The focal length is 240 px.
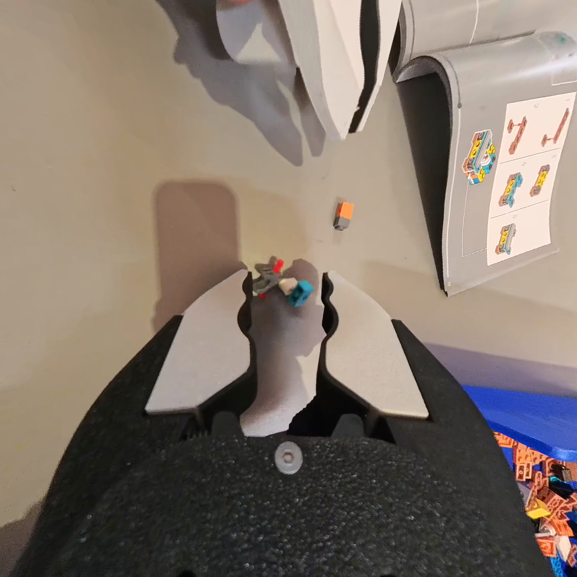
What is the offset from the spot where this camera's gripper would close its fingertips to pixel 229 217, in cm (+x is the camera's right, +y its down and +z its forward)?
(-3.9, -3.8, 1.4)

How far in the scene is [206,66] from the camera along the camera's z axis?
15.0 centimetres

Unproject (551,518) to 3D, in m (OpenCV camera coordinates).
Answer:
(0.242, 0.212, 0.223)

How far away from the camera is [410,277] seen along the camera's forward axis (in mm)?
191

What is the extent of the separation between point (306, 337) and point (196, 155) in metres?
0.14

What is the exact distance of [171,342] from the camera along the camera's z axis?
8.1cm

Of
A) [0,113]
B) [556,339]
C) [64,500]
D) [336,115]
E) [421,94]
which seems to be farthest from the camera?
[556,339]

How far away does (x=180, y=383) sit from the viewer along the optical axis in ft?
0.22

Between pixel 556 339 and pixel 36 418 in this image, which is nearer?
pixel 36 418

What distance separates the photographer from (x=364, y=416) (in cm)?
6.5

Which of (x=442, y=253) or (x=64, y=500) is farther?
(x=442, y=253)

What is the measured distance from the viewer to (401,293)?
0.624 ft

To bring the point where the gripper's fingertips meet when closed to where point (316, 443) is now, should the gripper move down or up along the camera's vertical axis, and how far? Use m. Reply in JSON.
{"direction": "down", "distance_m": 0.042}

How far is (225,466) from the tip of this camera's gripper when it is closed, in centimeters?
10.6

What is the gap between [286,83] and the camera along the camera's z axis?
162mm

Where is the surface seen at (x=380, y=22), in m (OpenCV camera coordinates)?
(0.036, -0.104, 0.095)

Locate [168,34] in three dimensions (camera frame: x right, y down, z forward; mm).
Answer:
(-72, -152, 145)

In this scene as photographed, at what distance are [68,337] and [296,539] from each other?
16.6cm

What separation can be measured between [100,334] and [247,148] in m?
0.15

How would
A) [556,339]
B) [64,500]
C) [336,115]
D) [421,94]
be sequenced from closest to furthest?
[64,500] → [336,115] → [421,94] → [556,339]

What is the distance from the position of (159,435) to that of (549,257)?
32.1cm

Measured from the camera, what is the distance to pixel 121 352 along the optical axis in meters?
0.15

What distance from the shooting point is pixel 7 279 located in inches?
5.27

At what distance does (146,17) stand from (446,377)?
0.24 m

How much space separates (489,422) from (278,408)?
119 millimetres

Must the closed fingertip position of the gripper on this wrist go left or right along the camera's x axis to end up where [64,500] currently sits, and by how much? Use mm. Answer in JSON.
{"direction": "left", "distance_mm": 42}

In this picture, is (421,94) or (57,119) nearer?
(57,119)
